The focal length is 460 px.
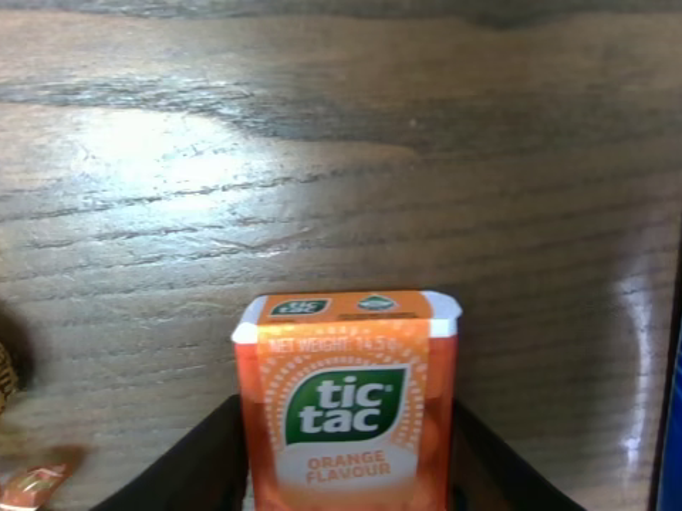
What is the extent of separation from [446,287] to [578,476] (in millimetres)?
56

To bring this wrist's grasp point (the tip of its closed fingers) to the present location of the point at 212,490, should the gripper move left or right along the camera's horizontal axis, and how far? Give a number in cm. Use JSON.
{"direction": "left", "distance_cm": 2.0}

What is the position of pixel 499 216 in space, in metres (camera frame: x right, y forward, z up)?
(0.030, 0.088, 0.007)

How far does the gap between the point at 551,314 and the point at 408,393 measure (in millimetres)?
38

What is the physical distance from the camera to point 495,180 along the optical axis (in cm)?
8.7

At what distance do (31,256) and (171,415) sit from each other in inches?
1.64

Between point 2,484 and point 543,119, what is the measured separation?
13.4 centimetres

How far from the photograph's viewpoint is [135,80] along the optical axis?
3.14 inches

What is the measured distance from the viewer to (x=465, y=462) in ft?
0.23

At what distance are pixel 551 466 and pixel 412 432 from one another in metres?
0.05

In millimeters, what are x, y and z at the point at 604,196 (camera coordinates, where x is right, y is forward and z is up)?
(50, 88, 11)

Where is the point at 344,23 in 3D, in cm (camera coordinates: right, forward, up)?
(0.1, 7.9, 4.0)

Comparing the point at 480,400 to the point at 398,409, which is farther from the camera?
the point at 480,400

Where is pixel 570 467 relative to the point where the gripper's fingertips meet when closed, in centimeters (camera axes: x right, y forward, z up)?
(5.2, 0.6, -1.1)

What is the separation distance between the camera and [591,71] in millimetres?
83

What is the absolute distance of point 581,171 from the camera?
0.284ft

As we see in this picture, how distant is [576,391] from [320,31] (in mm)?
88

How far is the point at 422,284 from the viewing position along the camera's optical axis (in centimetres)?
9.1

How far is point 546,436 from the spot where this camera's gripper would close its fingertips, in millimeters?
46

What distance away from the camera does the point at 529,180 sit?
8.7cm

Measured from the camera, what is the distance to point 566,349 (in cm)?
9.5

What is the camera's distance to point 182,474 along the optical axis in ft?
0.22

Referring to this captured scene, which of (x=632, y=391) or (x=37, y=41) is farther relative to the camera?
(x=632, y=391)
